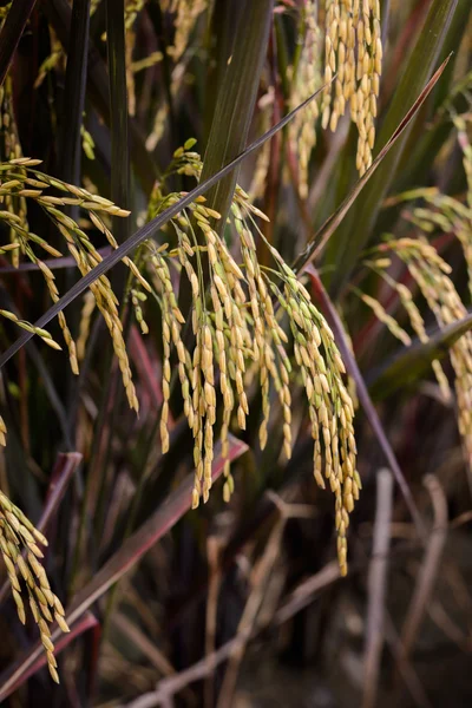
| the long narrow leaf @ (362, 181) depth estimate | 382 millimetres |
